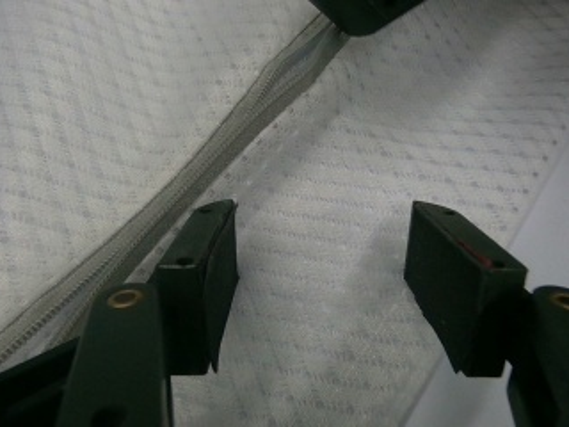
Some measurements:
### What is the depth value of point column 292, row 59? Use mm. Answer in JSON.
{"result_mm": 134}

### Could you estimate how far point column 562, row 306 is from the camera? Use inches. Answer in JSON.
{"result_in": 2.5}

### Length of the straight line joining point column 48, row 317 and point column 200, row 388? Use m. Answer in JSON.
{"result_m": 0.041}

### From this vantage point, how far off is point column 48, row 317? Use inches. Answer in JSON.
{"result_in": 3.6}

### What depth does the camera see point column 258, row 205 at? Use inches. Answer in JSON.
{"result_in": 4.7}

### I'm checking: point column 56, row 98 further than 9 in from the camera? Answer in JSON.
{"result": false}

